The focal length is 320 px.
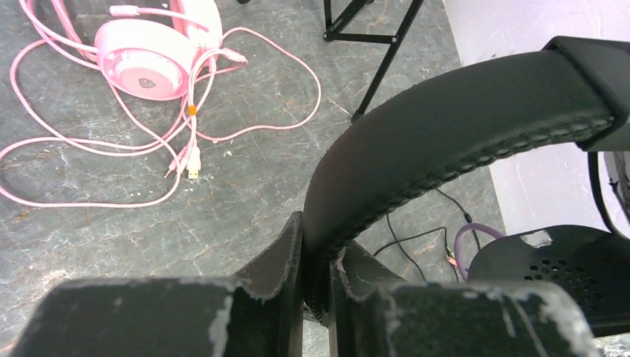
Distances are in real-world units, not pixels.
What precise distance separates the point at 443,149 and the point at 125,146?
41.7 centimetres

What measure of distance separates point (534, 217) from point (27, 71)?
2.914ft

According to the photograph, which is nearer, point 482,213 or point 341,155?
point 341,155

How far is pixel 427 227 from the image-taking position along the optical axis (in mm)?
606

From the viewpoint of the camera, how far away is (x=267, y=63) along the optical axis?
0.507m

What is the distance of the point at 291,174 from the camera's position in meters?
0.491

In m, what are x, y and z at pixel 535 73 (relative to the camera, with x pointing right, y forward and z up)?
(0.047, 0.069, 0.023)

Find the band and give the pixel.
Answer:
(453, 126)

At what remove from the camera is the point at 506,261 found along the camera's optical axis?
18.5 centimetres

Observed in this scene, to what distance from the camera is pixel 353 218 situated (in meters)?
0.080

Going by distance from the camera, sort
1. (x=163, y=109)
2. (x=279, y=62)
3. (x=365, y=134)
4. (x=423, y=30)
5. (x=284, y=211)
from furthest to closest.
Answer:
(x=423, y=30) > (x=279, y=62) > (x=284, y=211) > (x=163, y=109) > (x=365, y=134)

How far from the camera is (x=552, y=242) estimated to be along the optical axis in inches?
7.12

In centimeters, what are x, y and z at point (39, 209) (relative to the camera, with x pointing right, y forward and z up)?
(-29.9, 33.9, -3.2)

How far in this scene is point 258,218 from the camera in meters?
0.453

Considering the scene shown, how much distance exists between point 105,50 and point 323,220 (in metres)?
0.356

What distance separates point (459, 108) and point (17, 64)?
0.476 meters

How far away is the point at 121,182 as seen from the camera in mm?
381

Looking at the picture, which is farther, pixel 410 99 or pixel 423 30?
pixel 423 30
